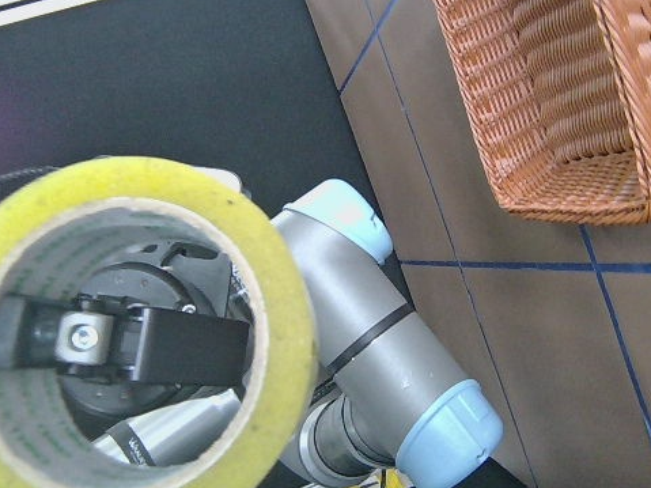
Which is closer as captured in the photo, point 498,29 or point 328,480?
point 328,480

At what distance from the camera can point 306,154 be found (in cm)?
141.4

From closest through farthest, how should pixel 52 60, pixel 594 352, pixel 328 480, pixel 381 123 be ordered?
pixel 328 480 → pixel 594 352 → pixel 381 123 → pixel 52 60

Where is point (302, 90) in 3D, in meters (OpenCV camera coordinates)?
(-0.052, -0.347, 1.411)

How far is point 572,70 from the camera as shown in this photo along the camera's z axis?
0.520m

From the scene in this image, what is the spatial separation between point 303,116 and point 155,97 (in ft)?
1.059

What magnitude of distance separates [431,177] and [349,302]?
0.625 m

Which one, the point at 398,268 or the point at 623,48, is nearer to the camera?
the point at 623,48

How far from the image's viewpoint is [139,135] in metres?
1.375

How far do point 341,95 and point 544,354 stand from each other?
2.579ft

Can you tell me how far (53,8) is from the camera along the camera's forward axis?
1.344m

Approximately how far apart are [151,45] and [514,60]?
99.8 cm

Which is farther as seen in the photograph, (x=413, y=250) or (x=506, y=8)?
(x=413, y=250)

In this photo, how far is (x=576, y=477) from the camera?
0.847m

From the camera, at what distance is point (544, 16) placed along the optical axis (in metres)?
0.532

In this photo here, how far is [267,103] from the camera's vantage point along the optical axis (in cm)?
140.5

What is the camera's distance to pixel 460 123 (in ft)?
2.651

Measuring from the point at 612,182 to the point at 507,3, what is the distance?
0.213 m

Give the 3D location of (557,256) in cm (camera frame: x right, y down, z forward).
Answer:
(25.5, 1.3, 67.8)

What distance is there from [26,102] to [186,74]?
0.334m

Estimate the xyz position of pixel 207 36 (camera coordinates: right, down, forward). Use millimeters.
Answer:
(-260, -459, 1389)

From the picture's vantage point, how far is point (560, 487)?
92.2 cm

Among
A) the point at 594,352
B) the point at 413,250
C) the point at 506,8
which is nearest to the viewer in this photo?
the point at 506,8
